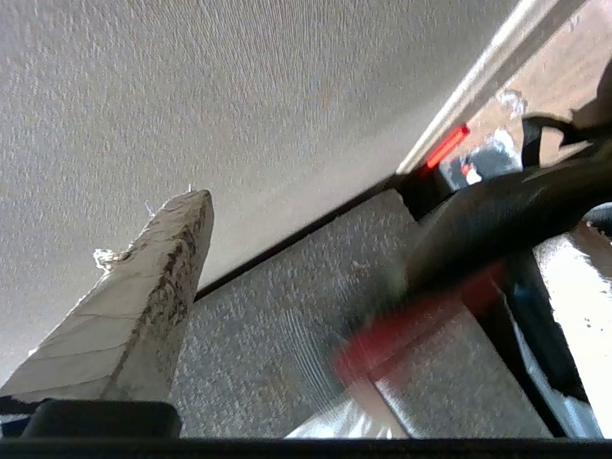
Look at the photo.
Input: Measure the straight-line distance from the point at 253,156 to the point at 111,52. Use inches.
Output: Roughly 5.9 inches.
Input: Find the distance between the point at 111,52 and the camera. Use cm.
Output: Roughly 13.1 centimeters.
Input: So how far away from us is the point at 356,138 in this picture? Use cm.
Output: Depth: 38.3 centimeters.
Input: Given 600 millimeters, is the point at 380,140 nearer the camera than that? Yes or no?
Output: Yes.
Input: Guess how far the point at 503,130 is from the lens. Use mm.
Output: Around 517 millimeters.
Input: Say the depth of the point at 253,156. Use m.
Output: Estimated at 0.280 meters.
